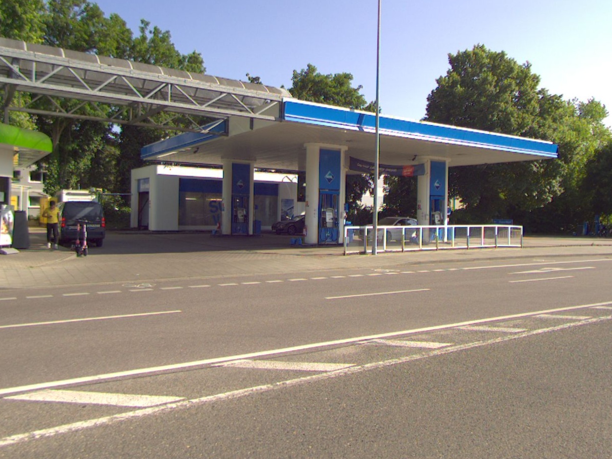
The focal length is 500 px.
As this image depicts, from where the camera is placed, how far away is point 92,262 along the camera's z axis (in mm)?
13718

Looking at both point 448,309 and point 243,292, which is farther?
point 243,292

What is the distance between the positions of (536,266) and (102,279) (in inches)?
504

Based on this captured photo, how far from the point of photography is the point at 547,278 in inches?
506

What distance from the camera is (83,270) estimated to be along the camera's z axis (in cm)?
1252

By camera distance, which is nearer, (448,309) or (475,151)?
(448,309)

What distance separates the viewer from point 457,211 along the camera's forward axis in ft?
191

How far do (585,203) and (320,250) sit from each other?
165 feet

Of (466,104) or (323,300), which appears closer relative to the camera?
(323,300)

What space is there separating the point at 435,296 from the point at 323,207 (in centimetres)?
1470

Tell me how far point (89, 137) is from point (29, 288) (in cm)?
3244

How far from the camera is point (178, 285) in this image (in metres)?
10.8

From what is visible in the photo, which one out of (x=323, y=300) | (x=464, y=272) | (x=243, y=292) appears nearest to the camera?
(x=323, y=300)

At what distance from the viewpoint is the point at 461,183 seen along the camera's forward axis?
46.2m

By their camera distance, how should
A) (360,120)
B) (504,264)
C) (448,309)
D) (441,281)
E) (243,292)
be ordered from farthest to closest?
(360,120), (504,264), (441,281), (243,292), (448,309)

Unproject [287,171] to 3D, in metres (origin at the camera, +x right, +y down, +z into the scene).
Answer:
(-1.55, -4.43, 39.70)

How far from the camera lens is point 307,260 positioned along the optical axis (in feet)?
54.5

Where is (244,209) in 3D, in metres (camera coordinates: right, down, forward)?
(-3.96, -1.23, 31.61)

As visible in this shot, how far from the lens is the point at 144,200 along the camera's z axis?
38.4 meters

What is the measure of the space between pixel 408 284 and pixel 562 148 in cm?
3707

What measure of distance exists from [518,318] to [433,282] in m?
4.13

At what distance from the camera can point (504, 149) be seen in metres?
26.9

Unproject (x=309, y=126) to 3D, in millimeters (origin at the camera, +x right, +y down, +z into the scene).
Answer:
(101, -4017, 20232)
